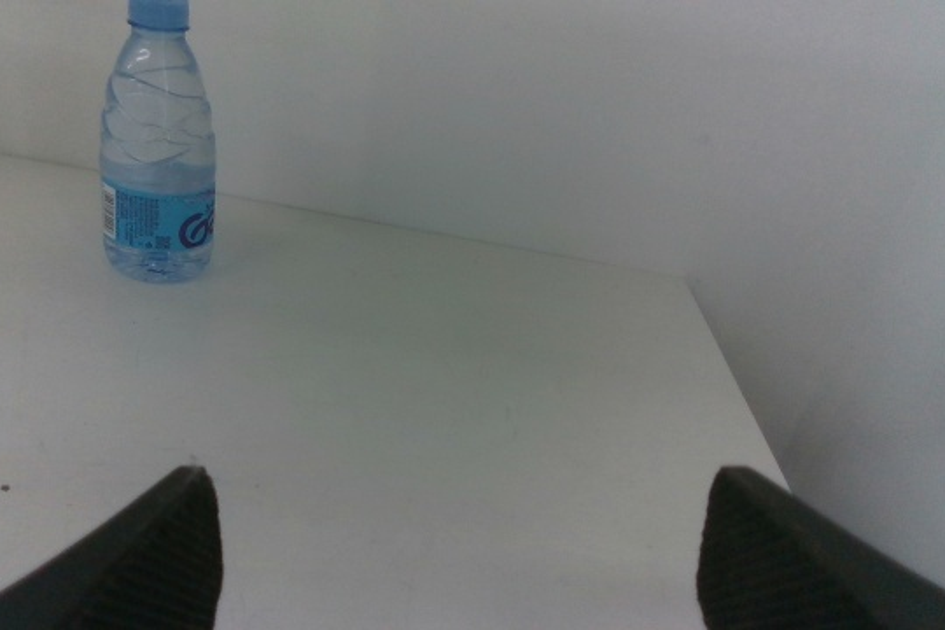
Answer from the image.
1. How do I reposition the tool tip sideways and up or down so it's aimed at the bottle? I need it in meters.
Left: 0.158 metres / up: 0.010 metres
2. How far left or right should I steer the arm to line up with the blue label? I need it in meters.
Left: 0.170 metres
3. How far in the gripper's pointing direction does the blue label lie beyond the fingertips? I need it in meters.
0.370 metres
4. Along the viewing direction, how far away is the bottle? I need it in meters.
0.457 metres
